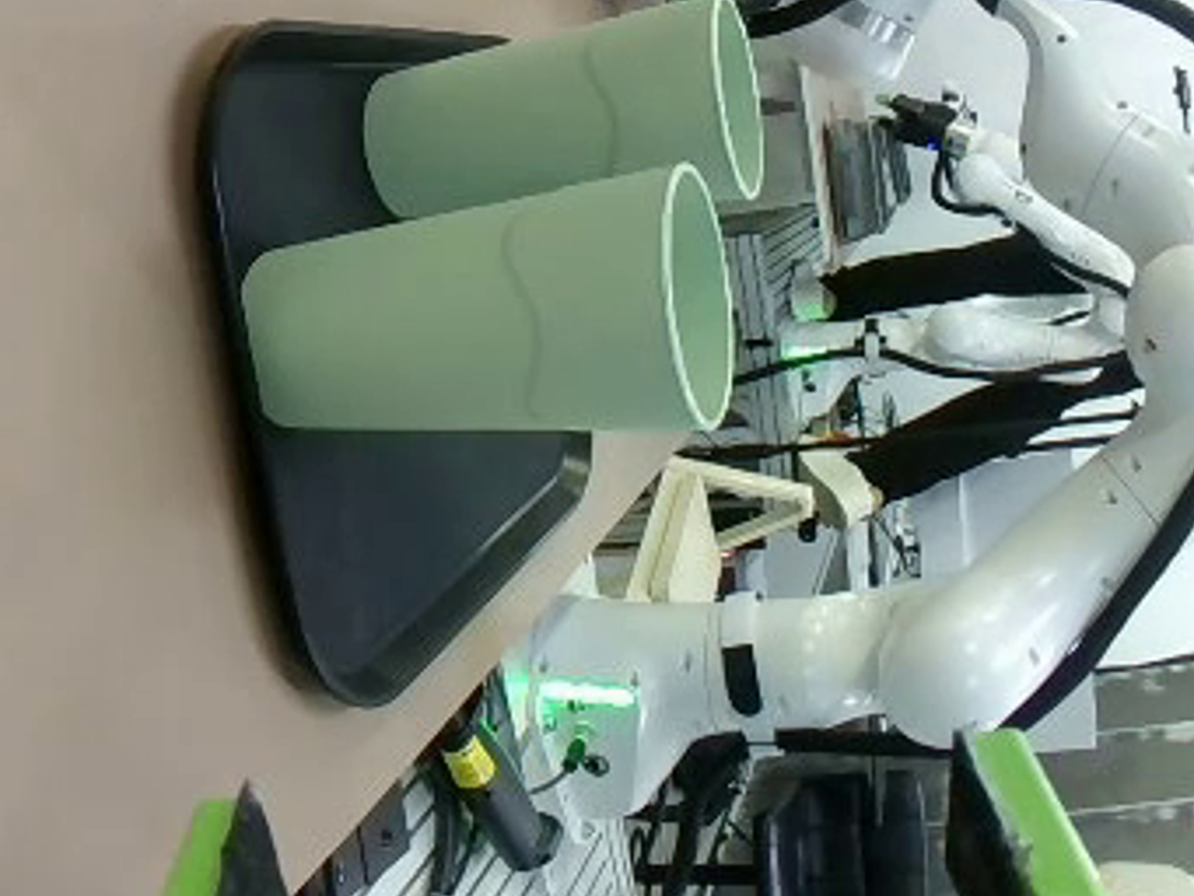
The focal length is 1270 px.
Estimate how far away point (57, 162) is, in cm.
33.6
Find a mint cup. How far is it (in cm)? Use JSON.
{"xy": [558, 313], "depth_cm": 36.8}
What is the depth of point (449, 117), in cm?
48.6
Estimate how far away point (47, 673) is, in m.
0.308
